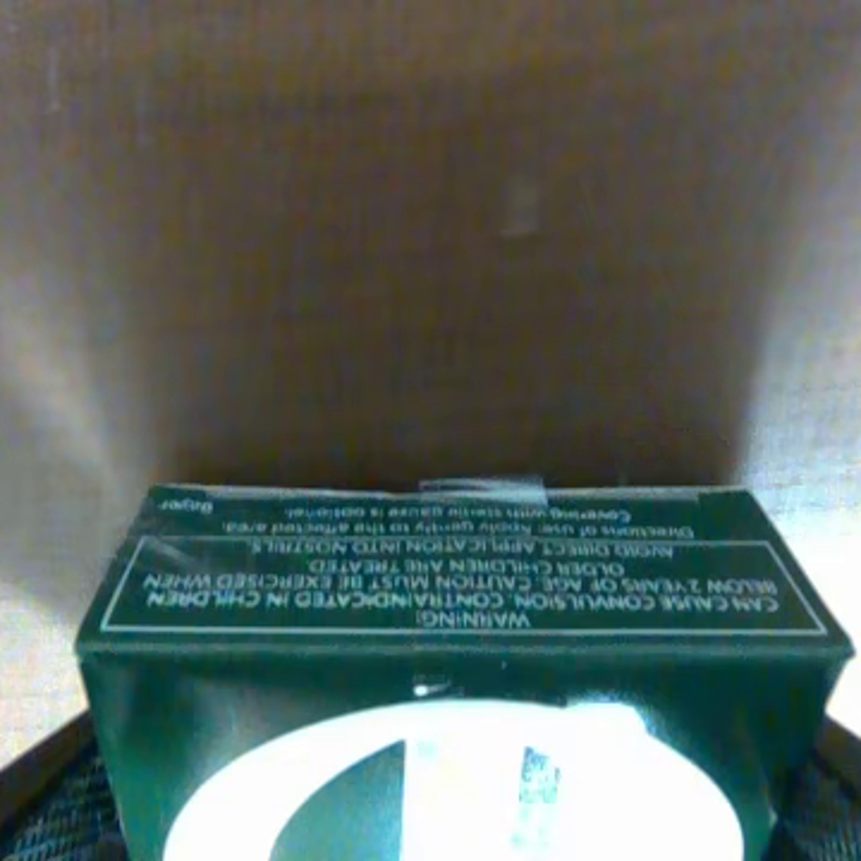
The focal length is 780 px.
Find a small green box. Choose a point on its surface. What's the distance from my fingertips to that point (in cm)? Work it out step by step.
Where the fingertips would meet: at (421, 707), depth ≈ 9.5 cm
Small green box: at (489, 673), depth ≈ 5.9 cm
Forward = object depth − fingertip depth = 5.9 − 9.5 = -3.6 cm
Right of the fingertips ≈ 0.5 cm
Down from the fingertips ≈ -1.6 cm
Distance = √(forward² + right² + down²) = √((-3.6)² + 0.5² + (-1.6)²) = 4.0 cm
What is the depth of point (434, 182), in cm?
6.2
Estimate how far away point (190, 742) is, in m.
0.06
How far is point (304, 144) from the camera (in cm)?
5.9
